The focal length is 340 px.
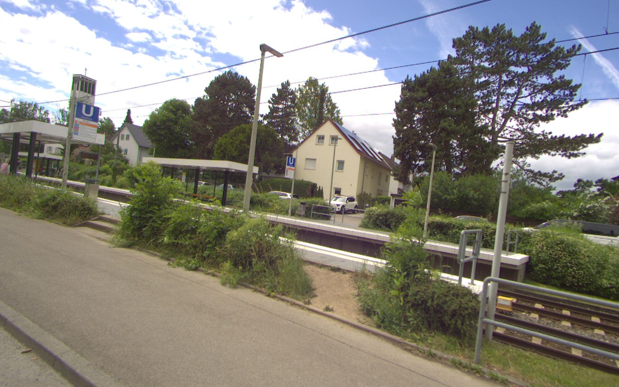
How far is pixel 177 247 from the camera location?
691cm

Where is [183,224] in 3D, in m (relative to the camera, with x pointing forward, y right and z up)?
(6.87, -2.52, -0.60)

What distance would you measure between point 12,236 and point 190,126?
4163 cm

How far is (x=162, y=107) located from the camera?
50.3 meters

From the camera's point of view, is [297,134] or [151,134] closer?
[151,134]

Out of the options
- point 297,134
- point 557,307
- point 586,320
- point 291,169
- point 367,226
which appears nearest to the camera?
point 586,320

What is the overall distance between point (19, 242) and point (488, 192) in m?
24.7

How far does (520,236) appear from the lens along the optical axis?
13711mm

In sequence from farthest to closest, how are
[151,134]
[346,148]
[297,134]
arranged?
[297,134], [151,134], [346,148]

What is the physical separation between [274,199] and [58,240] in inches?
647

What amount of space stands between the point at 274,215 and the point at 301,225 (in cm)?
385

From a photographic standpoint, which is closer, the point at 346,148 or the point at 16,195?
the point at 16,195

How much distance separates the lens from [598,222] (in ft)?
65.3

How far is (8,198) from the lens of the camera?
11.4 m

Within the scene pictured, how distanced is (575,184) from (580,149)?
138 inches

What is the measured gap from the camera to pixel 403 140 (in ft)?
120

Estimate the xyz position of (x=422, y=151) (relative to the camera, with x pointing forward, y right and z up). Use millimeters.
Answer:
(39183, 13064, 4634)

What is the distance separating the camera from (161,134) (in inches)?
1946

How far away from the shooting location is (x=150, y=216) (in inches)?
284

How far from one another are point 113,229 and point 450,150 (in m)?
33.3

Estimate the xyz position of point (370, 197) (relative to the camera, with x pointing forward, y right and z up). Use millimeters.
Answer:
(36862, 6652, -388)

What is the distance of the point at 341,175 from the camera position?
3763 centimetres

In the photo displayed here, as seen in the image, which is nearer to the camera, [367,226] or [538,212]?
[367,226]
